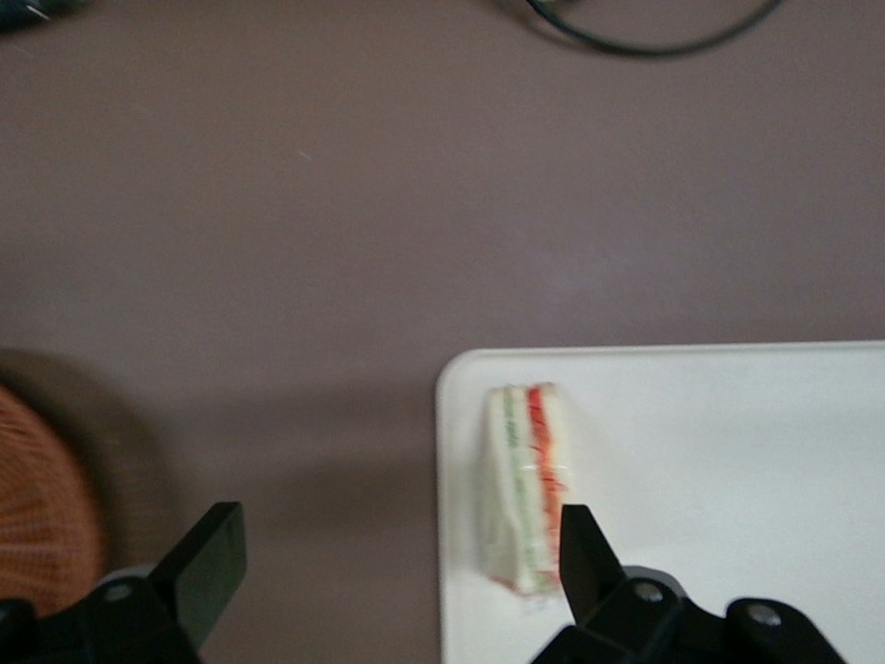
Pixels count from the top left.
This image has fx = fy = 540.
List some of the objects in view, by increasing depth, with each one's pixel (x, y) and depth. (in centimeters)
1. wrapped sandwich: [524, 458]; 37.9 cm
2. brown wicker basket: [53, 537]; 38.7 cm
3. white tray: [732, 472]; 39.3 cm
4. black cable: [616, 47]; 39.6 cm

